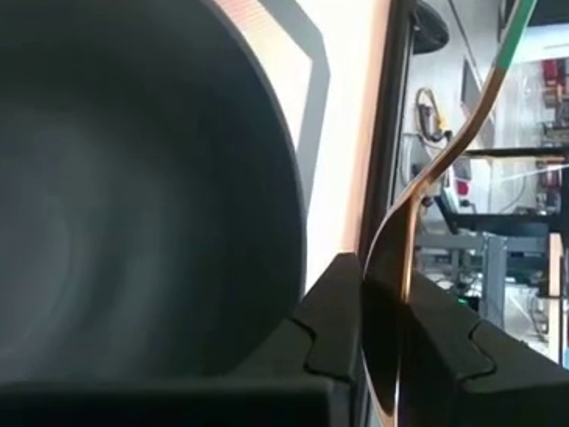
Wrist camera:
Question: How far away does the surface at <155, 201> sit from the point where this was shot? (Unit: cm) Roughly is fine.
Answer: approximately 17 cm

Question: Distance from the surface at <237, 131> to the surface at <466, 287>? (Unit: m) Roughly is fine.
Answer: approximately 2.96 m

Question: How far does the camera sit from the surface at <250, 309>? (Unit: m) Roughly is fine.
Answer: approximately 0.16 m

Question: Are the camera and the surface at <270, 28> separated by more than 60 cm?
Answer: no

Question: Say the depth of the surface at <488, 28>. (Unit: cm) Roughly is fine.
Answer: approximately 491 cm

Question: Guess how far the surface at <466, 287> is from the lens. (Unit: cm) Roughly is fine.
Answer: approximately 288 cm

